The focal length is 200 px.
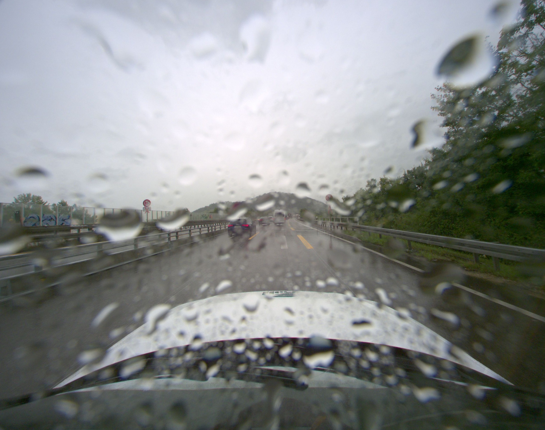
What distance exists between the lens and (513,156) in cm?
770

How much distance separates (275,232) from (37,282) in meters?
28.2

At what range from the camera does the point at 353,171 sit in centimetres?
2043

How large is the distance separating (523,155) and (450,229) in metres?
3.92

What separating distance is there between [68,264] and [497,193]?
14222mm

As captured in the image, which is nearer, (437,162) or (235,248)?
(437,162)

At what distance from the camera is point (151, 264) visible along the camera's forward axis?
853 centimetres

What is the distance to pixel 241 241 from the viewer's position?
1219 centimetres

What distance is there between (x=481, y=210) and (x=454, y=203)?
1202 mm

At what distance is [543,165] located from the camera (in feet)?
23.6

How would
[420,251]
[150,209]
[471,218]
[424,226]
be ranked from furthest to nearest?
[150,209] > [424,226] > [471,218] > [420,251]

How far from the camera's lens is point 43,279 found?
4537 mm

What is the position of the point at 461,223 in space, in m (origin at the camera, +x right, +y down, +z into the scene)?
(8.42, 0.42, 9.26)

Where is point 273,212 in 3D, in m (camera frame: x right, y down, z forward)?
(-0.37, -0.23, 32.26)

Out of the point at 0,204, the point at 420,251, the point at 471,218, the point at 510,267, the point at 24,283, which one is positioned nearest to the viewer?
the point at 24,283

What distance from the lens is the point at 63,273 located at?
15.8 ft

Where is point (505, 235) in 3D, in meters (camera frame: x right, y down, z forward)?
(7.97, 0.75, 7.08)

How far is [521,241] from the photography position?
6.78m

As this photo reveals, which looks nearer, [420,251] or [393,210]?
[420,251]

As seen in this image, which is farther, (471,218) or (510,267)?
(471,218)

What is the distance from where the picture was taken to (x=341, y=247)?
823 inches

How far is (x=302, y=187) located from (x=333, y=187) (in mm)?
3288

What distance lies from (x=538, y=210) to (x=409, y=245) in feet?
12.8
